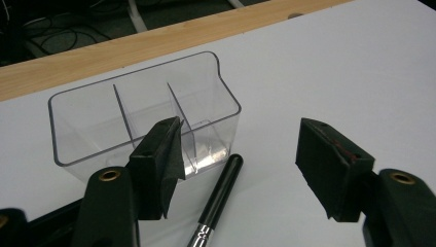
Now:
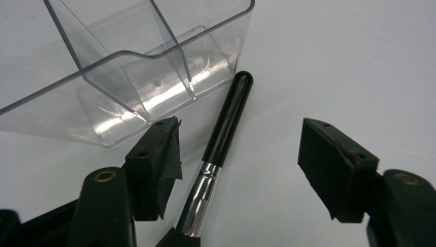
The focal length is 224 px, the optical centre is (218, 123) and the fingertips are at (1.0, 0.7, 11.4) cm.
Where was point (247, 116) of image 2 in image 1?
[237, 191]
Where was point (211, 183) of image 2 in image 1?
[204, 243]
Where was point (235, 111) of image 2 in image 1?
[228, 183]
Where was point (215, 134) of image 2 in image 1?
[211, 200]
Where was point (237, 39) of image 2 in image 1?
[231, 132]
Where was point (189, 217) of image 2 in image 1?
out of view
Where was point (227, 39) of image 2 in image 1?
[225, 130]
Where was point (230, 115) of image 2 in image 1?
[224, 186]
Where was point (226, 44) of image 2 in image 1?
[224, 134]
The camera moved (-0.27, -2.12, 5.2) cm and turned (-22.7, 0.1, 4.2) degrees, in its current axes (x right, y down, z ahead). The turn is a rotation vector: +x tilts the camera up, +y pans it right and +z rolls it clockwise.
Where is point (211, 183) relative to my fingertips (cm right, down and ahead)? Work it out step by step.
Same point in image 1: (204, 243)
Lens distortion: small
Corrected for the turn = (204, 243) rotated by (22.7, -0.1, -4.2) degrees = (210, 145)
Parallax in y = 145 - 183 = -38 px
Pixels from centre = 145 - 123 = 22 px
Depth = (focal length * move down - pixels from centre * move ahead) / parallax = (224 * (-2.12) - 22 * 5.2) / (-38) = (-474.88 - 114.4) / (-38) = -589.28 / (-38) = 15.5 cm
Right of the camera = (x - centre x) * depth / focal length = (211 - 218) * 15.5 / 224 = -0.5 cm
Down from the camera = (y - centre y) * depth / focal length = (183 - 123) * 15.5 / 224 = 4.2 cm
Offset = (right, down, depth) - fingertips = (-0.5, 4.2, 15.5) - (1.0, 0.7, 11.4) = (-1.5, 3.5, 4.1) cm
Between the fingers? no
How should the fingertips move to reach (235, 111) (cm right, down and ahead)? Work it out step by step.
Same point in image 1: (228, 183)
Lens distortion: small
Corrected for the turn = (228, 183) rotated by (22.7, -0.1, -4.2) degrees = (228, 92)
Parallax in y = 92 - 111 = -19 px
Pixels from centre = 92 - 123 = -31 px
Depth = (focal length * move down - pixels from centre * move ahead) / parallax = (224 * (-2.12) - (-31) * 5.2) / (-19) = (-474.88 - (-161.2)) / (-19) = -313.68 / (-19) = 16.5 cm
Right of the camera = (x - centre x) * depth / focal length = (235 - 218) * 16.5 / 224 = 1.3 cm
Down from the camera = (y - centre y) * depth / focal length = (111 - 123) * 16.5 / 224 = -0.9 cm
Offset = (right, down, depth) - fingertips = (1.3, -0.9, 16.5) - (1.0, 0.7, 11.4) = (0.3, -1.6, 5.1) cm
Between the fingers? no
